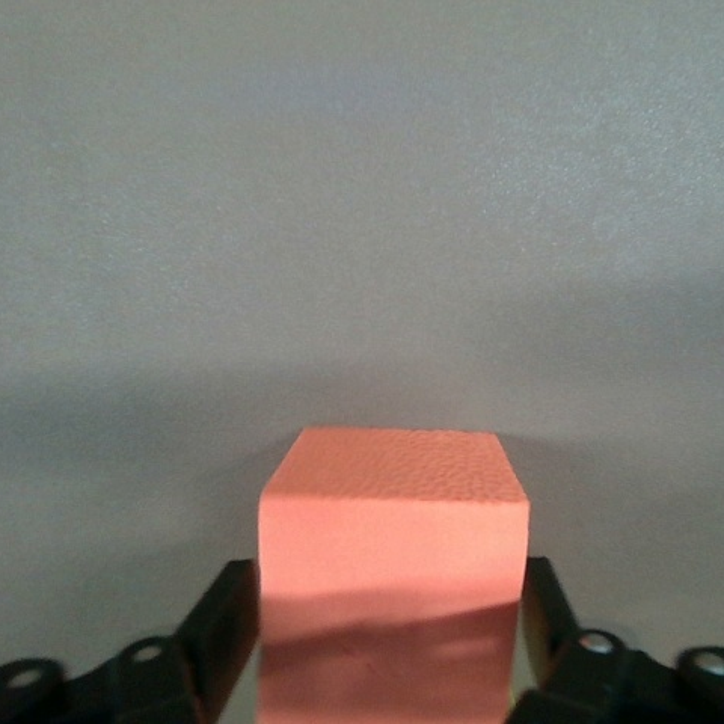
Compute the x-y correction (gripper frame, no approach) needed to point the gripper at the orange block at column 391, row 567. Use a full sentence.
To face the orange block at column 391, row 567 head-on, the hand should translate 2 mm right and 18 mm up.
